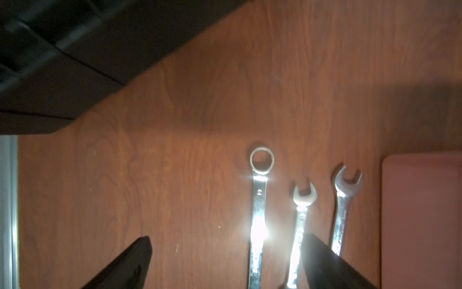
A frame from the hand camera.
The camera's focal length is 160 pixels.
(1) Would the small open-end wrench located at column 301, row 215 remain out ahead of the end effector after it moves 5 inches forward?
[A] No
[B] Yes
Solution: A
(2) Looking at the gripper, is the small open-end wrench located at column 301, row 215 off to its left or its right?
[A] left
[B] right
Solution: B
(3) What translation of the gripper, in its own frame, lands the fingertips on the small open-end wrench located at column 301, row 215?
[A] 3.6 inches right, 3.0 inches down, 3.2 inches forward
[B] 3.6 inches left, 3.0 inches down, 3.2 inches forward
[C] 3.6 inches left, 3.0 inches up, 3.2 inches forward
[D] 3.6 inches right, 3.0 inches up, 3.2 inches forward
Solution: A
